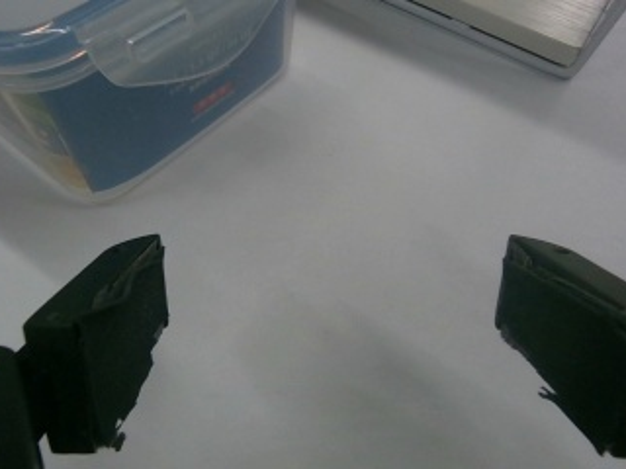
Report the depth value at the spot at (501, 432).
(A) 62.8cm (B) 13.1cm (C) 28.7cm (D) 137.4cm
B
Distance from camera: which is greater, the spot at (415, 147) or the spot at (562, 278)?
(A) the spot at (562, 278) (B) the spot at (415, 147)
B
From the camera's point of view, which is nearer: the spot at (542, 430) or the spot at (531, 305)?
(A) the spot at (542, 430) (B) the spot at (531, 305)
B
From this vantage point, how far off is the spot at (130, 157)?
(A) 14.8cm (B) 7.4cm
A
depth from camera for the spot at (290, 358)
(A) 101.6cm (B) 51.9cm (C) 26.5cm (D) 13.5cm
D
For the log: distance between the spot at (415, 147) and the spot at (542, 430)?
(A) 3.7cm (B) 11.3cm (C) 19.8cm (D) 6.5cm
B
